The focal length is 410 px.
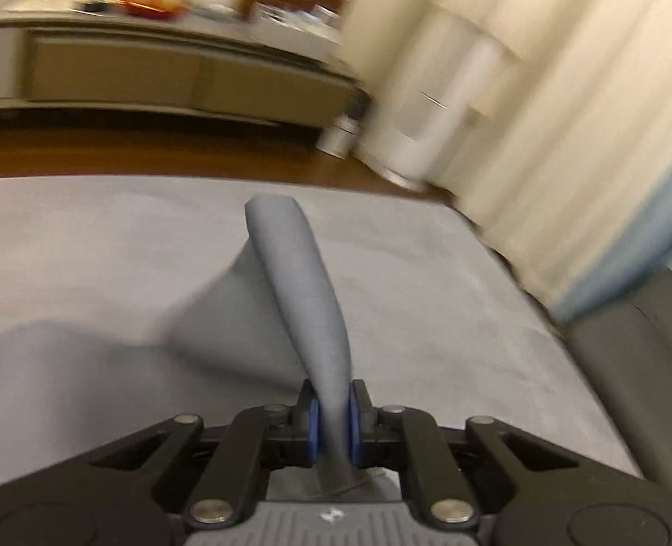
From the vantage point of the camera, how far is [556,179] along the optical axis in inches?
58.78

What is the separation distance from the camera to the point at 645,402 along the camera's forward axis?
0.75 meters

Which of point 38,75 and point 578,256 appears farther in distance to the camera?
point 578,256

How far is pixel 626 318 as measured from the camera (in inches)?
39.89

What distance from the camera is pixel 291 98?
132.5 centimetres

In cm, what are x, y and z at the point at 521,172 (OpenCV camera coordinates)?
(83.6, -46.2, 164.7)

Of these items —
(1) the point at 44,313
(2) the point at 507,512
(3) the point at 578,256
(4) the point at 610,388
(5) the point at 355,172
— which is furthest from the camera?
(5) the point at 355,172

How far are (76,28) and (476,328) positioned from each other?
4.097 feet

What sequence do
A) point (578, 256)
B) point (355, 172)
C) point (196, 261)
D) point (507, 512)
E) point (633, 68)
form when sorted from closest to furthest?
1. point (507, 512)
2. point (196, 261)
3. point (633, 68)
4. point (578, 256)
5. point (355, 172)

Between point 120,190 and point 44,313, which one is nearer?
point 44,313

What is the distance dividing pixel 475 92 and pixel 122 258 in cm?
167.4

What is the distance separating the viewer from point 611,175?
4.238 feet

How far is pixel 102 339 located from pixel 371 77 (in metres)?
1.90

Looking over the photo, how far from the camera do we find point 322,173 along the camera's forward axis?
5.317 ft

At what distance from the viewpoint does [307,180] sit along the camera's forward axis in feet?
5.00

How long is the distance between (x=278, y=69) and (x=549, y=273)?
1378 millimetres

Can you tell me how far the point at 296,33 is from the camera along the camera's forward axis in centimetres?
116.5

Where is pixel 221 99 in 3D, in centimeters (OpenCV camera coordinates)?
(-37.7, -57.6, 121.0)

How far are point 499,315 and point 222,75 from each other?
1.10 metres

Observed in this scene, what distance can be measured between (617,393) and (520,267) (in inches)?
40.56

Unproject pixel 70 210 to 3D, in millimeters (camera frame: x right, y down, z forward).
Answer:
(-266, -66, 338)

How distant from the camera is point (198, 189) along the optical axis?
1.463 ft

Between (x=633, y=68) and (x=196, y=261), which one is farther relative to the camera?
(x=633, y=68)
